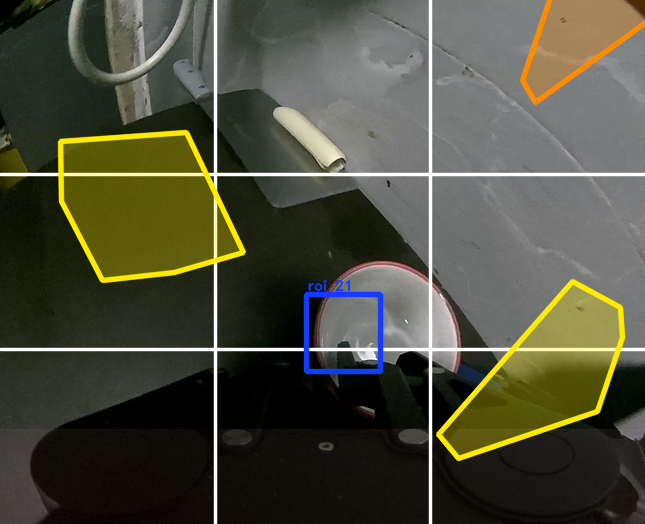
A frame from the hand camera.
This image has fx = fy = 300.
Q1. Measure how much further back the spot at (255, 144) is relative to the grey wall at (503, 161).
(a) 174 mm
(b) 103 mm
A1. (b)

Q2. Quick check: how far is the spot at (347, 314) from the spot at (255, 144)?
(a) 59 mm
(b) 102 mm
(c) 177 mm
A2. (c)

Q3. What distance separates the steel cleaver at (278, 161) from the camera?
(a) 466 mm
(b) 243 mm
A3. (b)

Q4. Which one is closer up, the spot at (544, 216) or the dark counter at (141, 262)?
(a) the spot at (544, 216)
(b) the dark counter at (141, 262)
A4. (a)

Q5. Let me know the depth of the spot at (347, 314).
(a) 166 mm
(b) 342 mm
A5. (a)

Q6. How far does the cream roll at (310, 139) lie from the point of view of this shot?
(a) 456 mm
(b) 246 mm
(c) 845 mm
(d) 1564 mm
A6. (b)

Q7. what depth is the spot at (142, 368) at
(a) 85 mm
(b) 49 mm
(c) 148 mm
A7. (c)

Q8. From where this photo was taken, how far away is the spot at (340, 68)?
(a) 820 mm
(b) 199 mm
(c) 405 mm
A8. (b)

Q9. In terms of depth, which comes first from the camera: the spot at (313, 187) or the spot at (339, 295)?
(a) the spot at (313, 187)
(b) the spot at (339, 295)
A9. (b)

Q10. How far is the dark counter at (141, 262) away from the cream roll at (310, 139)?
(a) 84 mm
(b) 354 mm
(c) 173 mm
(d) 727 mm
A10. (c)

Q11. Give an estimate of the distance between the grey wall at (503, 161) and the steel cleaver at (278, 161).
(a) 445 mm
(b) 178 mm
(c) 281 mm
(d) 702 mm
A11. (b)

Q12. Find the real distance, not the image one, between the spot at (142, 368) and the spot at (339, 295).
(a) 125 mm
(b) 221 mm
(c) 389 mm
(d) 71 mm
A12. (a)

